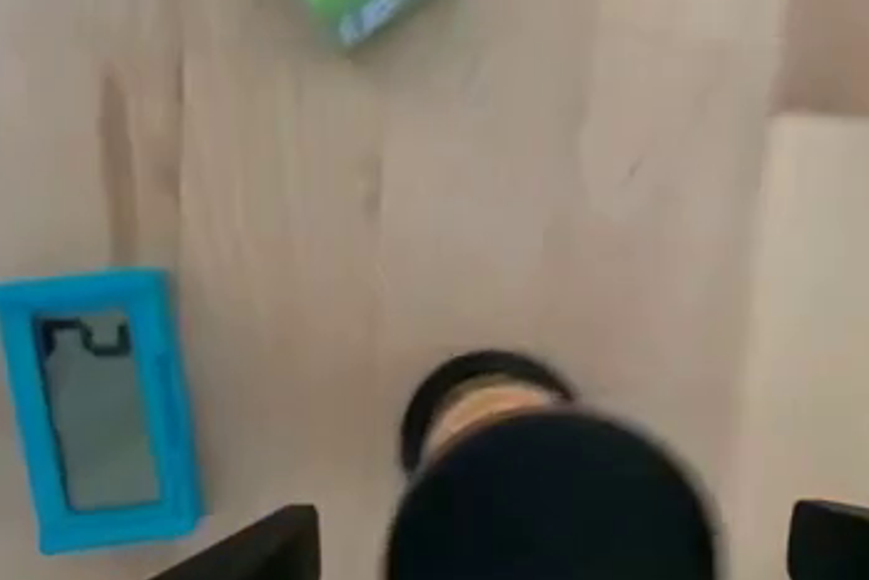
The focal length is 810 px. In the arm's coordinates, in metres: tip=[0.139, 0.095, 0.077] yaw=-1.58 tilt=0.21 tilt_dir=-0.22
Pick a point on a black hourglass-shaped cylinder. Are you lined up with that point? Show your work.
Black hourglass-shaped cylinder: at (544, 556)
Where the gripper would land: (571, 544)
Gap right in the image ≈ -0.005 m
Gap up in the image ≈ 0.002 m
Image right, in the arm's axes = (cos(yaw), sin(yaw)) = (cos(-1.58), sin(-1.58)) = (-0.009, -1.000)
Image up, in the arm's axes = (-sin(yaw), cos(yaw)) = (1.000, -0.009)
Move = gap right × image right + gap up × image up = -0.005 × (-0.009, -1.000) + 0.002 × (1.000, -0.009) = (0.002, 0.005) m
New position = tip + move = (0.139, 0.095) + (0.002, 0.005) = (0.141, 0.100) m
Distance to move = √(0.002² + 0.005²) = 0.005 m
Lined up (within 0.02 m)? 0.005 < 0.02, so yes
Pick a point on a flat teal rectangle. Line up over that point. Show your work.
Flat teal rectangle: at (93, 411)
Where the gripper would land: (571, 544)
Gap right in the image ≈ -0.097 m
Gap up in the image ≈ 0.007 m
Image right, in the arm's axes = (cos(yaw), sin(yaw)) = (cos(-1.58), sin(-1.58)) = (-0.009, -1.000)
Image up, in the arm's axes = (-sin(yaw), cos(yaw)) = (1.000, -0.009)
Move = gap right × image right + gap up × image up = -0.097 × (-0.009, -1.000) + 0.007 × (1.000, -0.009) = (0.008, 0.097) m
New position = tip + move = (0.139, 0.095) + (0.008, 0.097) = (0.147, 0.192) m
Distance to move = √(0.008² + 0.097²) = 0.097 m
Lined up already (within 0.02 m)? 0.097 ≥ 0.02, so no
